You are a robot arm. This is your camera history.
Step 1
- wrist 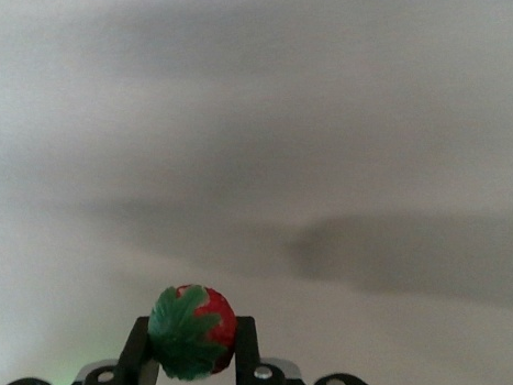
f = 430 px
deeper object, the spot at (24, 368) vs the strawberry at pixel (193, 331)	The spot at (24, 368)
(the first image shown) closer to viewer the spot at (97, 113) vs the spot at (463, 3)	The spot at (463, 3)
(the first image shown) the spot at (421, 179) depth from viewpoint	17.3 cm
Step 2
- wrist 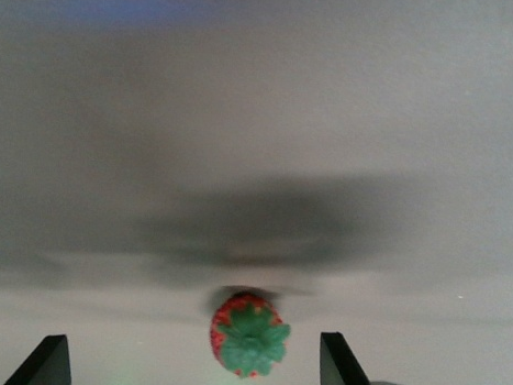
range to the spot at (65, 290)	17.7 cm
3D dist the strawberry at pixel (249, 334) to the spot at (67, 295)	8.2 cm
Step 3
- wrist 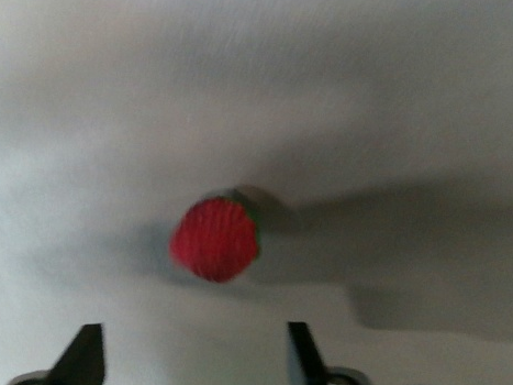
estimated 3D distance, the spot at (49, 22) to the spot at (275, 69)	10.7 cm
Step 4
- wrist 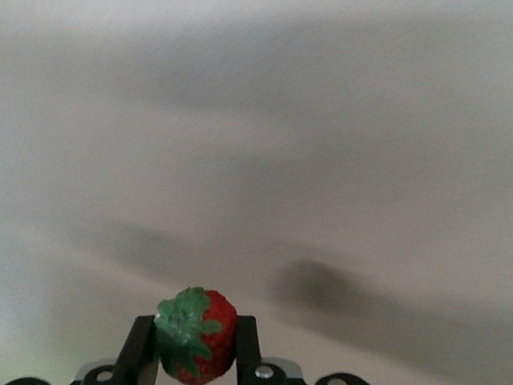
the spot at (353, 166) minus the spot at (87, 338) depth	-10.4 cm
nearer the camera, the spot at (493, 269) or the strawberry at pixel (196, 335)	The strawberry at pixel (196, 335)
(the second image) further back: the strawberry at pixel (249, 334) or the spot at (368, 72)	The strawberry at pixel (249, 334)
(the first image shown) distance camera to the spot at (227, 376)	26.3 cm
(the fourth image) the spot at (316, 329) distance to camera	19.8 cm
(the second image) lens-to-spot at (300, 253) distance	15.8 cm
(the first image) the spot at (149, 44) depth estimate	18.4 cm
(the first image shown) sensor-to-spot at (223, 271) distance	23.0 cm
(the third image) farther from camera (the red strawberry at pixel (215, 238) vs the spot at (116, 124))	The spot at (116, 124)
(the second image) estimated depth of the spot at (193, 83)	10.7 cm
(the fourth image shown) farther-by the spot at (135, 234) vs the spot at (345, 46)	7.1 cm
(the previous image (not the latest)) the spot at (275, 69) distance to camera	13.9 cm
